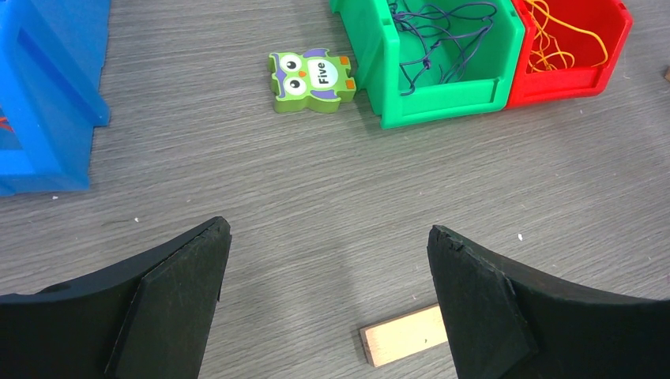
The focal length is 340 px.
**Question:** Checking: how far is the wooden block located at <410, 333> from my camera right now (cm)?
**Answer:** The wooden block located at <410, 333> is at a depth of 23.5 centimeters.

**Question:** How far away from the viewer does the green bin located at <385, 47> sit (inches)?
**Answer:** The green bin located at <385, 47> appears at a camera distance of 9.4 inches.

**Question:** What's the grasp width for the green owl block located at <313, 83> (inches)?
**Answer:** To grasp the green owl block located at <313, 83>, the gripper must open about 2.7 inches.

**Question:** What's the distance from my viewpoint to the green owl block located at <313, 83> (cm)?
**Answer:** From the viewpoint of this photo, the green owl block located at <313, 83> is 28.3 centimeters away.

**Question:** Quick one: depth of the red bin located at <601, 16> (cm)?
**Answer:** The range from the camera to the red bin located at <601, 16> is 31.5 centimeters.

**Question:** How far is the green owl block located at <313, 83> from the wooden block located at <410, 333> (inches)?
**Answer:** Taking depth into account, the green owl block located at <313, 83> and the wooden block located at <410, 333> are 8.1 inches apart.

